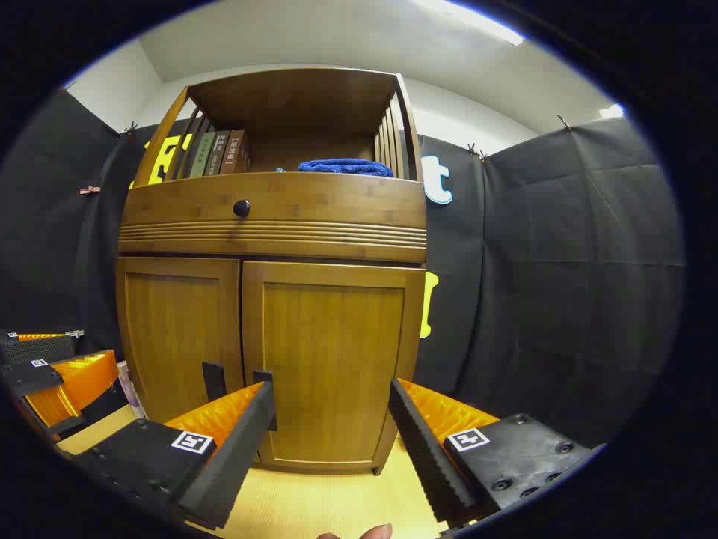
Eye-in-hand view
- Estimate how far from the lens the spot at pixel (x=342, y=448) is. Report lengths in inches.
= 13.4
- Estimate how far from the lens the spot at pixel (x=129, y=303) is. Report lengths in inches.
= 10.8
- Estimate how far from the lens the spot at pixel (x=333, y=150) is. Report lengths in inches.
= 29.3
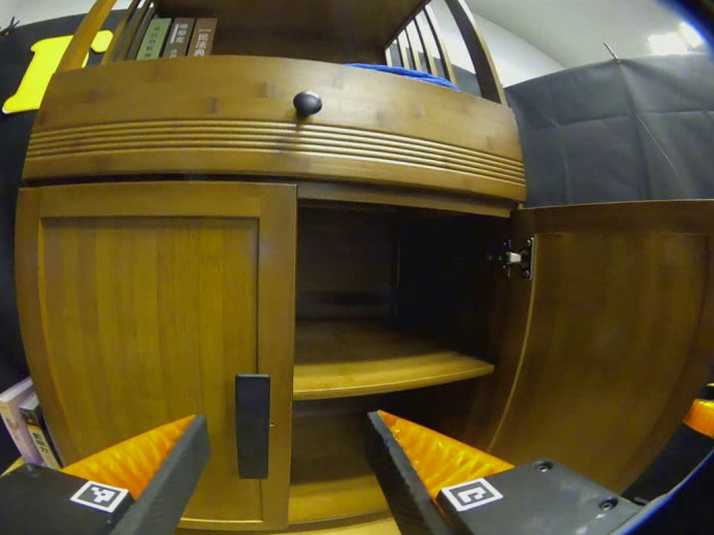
- Estimate how far from the lens the spot at pixel (x=362, y=255) is. Report lengths in inches.
= 27.5
- Estimate how far from the lens the spot at pixel (x=364, y=282) is. Report lengths in inches.
= 27.7
- Estimate how far from the lens the spot at pixel (x=241, y=498) is. Report lengths in inches.
= 11.7
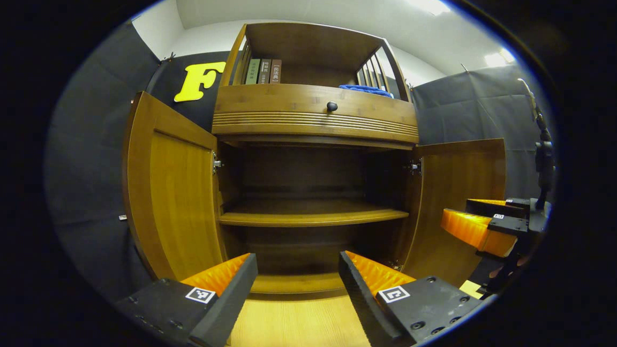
- Estimate how far from the lens the spot at pixel (x=223, y=149) is. Report lengths in inches.
= 16.8
- Estimate how far from the lens the spot at pixel (x=269, y=163) is. Report lengths in inches.
= 28.6
- Estimate how far from the lens the spot at pixel (x=166, y=202) is. Report lengths in inches.
= 5.7
